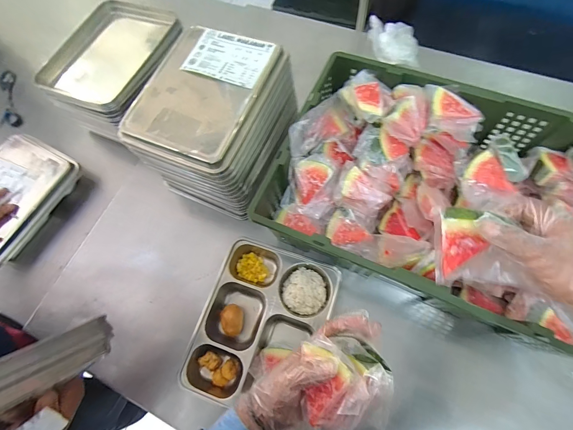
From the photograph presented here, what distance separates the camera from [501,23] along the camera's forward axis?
176.0cm

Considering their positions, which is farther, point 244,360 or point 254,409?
point 244,360

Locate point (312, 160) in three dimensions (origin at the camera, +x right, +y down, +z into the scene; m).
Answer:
(0.046, -0.096, 0.538)

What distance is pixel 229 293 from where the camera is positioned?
598 millimetres

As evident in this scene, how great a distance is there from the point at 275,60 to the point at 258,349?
51.6 centimetres

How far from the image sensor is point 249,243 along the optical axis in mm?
611

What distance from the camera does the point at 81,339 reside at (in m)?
0.338

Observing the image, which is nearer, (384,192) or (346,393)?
(346,393)

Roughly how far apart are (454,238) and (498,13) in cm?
207.8

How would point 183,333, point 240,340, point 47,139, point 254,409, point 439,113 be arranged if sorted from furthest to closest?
point 47,139 > point 183,333 > point 240,340 > point 439,113 > point 254,409

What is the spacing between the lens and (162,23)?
709 millimetres

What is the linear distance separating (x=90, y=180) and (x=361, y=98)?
677 mm

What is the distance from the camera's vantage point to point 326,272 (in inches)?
22.47

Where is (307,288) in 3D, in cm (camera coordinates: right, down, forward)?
(3.8, 13.5, 55.8)

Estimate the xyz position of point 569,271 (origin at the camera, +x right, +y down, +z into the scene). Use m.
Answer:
(0.240, 0.048, 0.258)

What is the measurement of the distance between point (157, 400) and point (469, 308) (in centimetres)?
57.6

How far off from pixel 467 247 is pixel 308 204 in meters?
0.272

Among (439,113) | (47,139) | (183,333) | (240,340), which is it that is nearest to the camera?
(439,113)

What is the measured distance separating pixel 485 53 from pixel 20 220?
2417mm

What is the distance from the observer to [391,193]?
53.2cm

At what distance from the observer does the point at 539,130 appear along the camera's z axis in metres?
0.538

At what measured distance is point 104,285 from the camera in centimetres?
66.0
